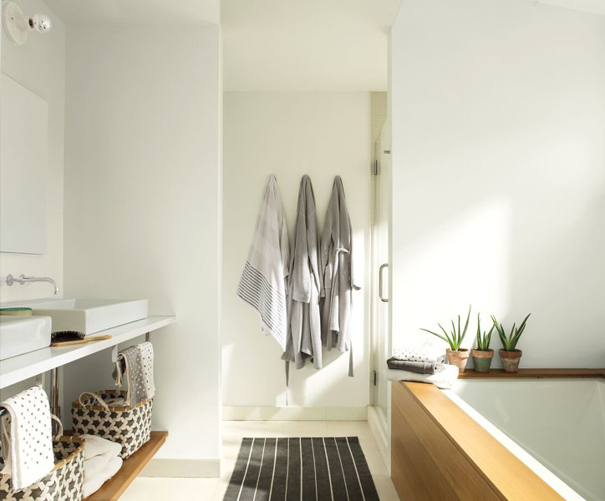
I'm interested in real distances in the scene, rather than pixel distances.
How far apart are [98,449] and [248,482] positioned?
0.84 m

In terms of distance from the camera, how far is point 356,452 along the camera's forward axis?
2789mm

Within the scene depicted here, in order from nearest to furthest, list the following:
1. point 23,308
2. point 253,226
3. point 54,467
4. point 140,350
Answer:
point 54,467
point 23,308
point 140,350
point 253,226

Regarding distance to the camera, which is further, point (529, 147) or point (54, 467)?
point (529, 147)

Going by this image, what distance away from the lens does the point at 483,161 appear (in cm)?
248

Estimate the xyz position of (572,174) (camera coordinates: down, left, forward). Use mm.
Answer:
(-389, -1375, 2482)

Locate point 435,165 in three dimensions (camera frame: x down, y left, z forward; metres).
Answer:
(-0.43, -0.68, 2.47)

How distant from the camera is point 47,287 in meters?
2.28

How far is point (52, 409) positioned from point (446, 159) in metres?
2.20

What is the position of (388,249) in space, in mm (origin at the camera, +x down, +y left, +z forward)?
(-7, -453, 2557)

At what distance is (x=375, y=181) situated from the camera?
11.1ft

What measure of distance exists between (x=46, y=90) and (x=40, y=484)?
173 centimetres

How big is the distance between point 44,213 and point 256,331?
1.60 metres

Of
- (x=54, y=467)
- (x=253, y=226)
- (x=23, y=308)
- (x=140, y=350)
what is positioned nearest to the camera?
(x=54, y=467)

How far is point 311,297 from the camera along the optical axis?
126 inches

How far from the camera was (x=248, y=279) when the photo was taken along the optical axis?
3.09 meters

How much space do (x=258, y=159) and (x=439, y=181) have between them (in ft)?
4.46

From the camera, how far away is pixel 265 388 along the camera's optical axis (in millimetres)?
3365

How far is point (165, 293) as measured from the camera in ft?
8.09

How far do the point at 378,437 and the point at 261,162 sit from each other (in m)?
1.92

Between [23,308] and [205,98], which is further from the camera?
[205,98]

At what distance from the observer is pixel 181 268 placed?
2469 mm

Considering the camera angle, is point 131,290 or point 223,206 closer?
point 131,290
